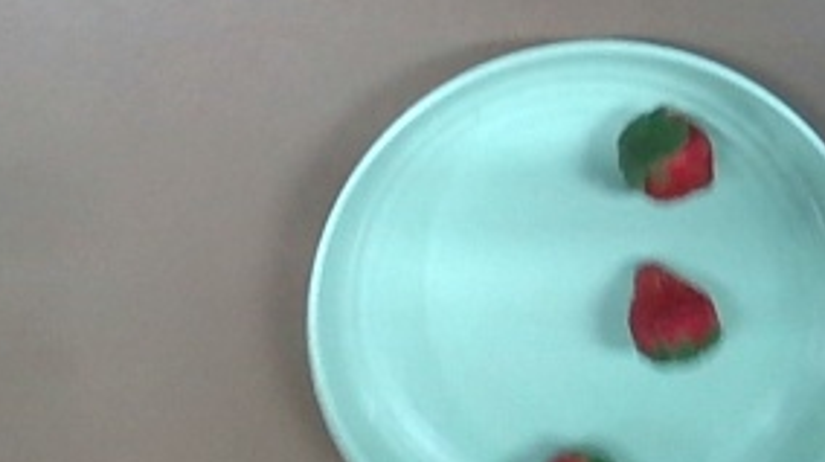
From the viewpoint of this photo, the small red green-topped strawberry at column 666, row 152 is 37.0 cm away.
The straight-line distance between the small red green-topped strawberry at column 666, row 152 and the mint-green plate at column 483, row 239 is 7.7 cm.
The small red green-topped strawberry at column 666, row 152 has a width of 3.0 cm.
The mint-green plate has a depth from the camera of 41.0 cm.
